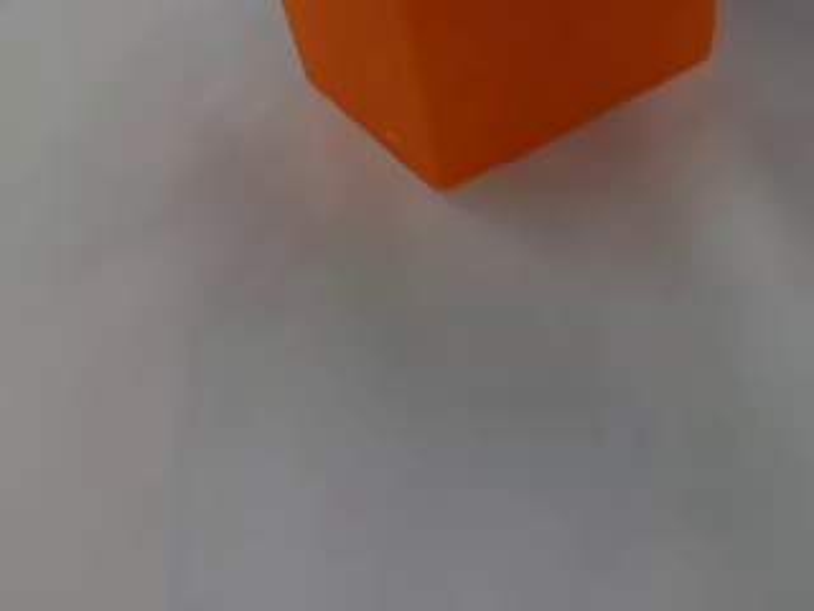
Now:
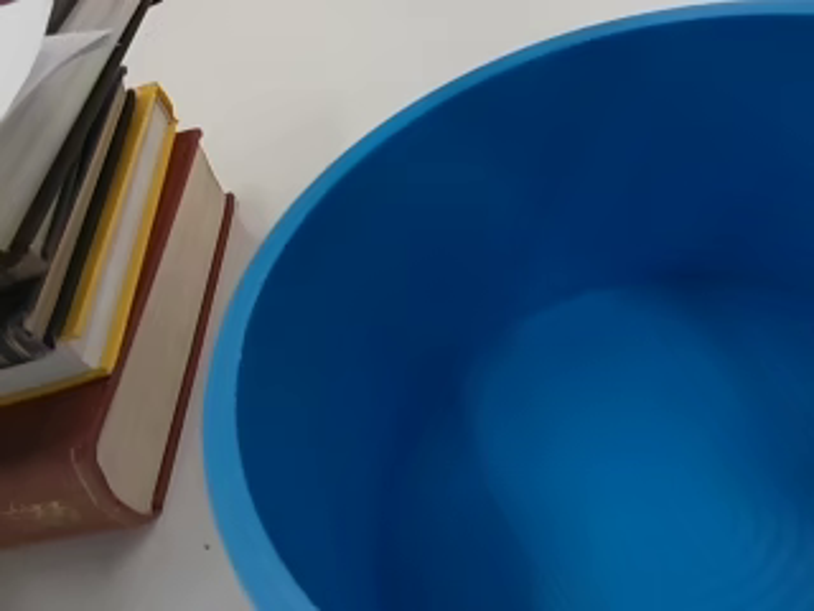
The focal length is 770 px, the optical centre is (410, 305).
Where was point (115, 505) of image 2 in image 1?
out of view
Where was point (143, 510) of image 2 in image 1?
out of view
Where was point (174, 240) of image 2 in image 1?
out of view
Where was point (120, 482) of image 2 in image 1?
out of view
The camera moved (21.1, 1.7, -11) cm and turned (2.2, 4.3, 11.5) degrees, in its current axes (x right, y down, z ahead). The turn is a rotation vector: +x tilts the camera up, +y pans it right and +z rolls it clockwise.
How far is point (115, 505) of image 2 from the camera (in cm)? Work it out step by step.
Same point in image 1: out of view, so can't triangulate
Depth ≈ 24.4 cm
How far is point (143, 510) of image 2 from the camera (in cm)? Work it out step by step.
Same point in image 1: out of view, so can't triangulate
Depth ≈ 25.6 cm
